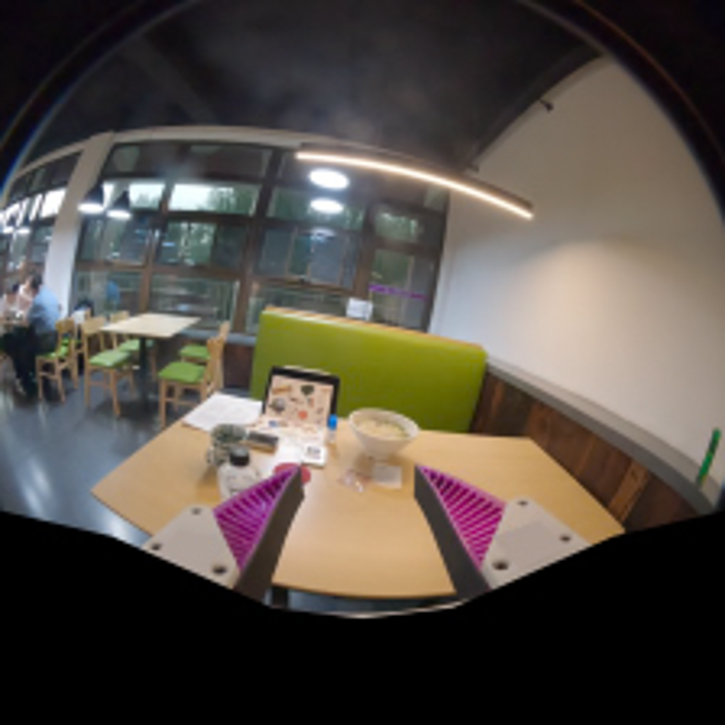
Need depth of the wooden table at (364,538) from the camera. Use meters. 0.451 m.
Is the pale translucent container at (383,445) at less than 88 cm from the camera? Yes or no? Yes.
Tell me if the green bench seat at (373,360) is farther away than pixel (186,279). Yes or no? No.
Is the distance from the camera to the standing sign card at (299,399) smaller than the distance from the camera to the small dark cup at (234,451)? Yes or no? No.
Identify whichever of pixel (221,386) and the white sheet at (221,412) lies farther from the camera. Pixel (221,386).
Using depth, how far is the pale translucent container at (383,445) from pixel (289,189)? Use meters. 3.340 m.
